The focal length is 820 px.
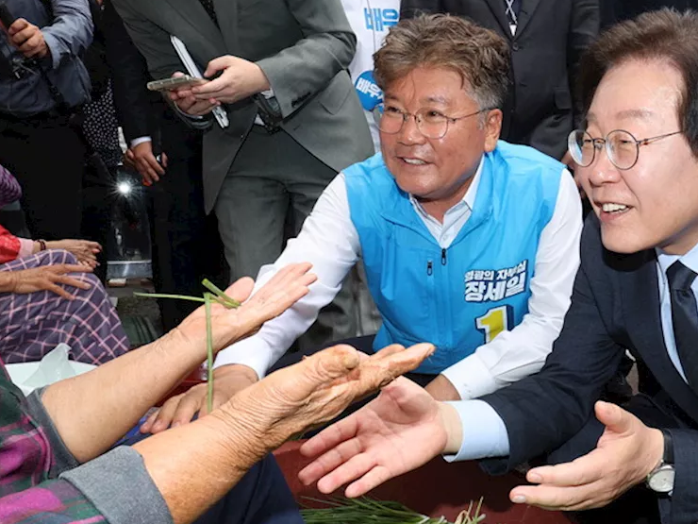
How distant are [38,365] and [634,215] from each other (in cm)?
143

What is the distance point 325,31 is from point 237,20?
11.2 inches

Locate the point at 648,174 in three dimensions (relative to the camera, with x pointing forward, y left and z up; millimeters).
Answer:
(1511, -548, 161)

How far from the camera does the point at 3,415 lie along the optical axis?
1158mm

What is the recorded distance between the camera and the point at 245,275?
9.22 ft

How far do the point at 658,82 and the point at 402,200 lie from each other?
30.8 inches

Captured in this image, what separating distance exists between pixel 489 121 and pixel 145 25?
1.30 meters

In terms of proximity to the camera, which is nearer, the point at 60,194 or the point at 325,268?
the point at 325,268

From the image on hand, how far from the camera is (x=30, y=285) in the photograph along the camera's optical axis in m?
2.63

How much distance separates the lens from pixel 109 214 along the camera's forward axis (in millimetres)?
4721

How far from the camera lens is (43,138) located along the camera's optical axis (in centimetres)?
342

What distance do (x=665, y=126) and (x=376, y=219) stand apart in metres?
0.82

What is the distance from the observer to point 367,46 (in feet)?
10.1

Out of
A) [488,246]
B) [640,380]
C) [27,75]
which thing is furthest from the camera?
[27,75]

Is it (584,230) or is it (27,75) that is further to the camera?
(27,75)

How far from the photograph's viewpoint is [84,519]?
911 millimetres

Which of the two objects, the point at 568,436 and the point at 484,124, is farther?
the point at 484,124

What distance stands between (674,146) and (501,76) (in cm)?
72

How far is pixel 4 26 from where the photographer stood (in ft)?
10.3

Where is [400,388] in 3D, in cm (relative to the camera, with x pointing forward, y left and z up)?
(144, -9, -22)

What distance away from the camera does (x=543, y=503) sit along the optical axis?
1.29m

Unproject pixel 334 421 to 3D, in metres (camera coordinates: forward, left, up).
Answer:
(1.82, 0.03, -0.35)

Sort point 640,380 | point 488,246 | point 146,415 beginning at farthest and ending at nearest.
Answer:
point 640,380 → point 488,246 → point 146,415
